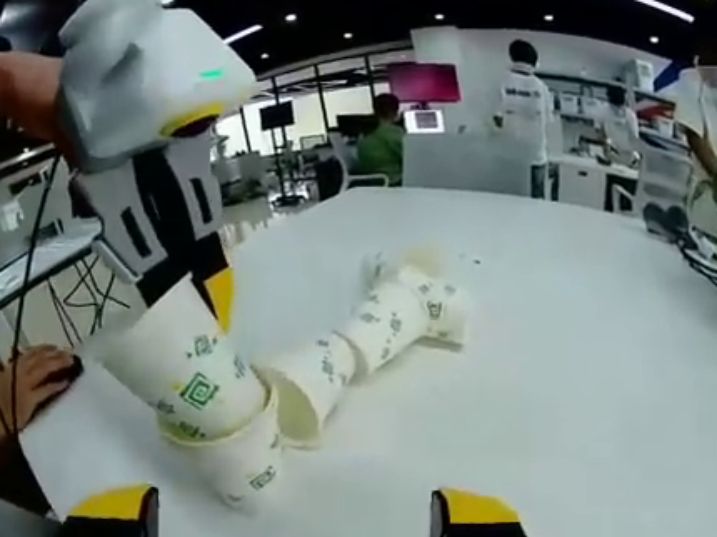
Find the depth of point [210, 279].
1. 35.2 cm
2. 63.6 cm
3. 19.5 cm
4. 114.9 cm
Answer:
3. 19.5 cm
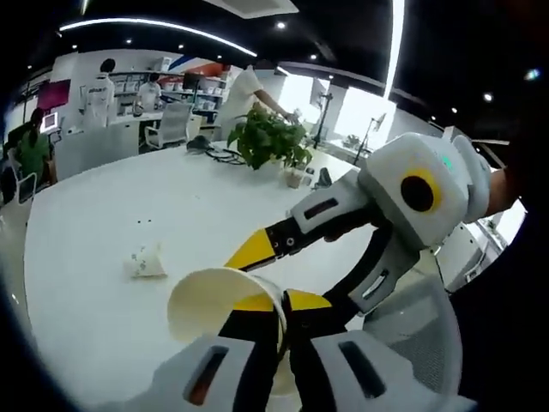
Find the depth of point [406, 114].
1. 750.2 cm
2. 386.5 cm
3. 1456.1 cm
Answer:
2. 386.5 cm
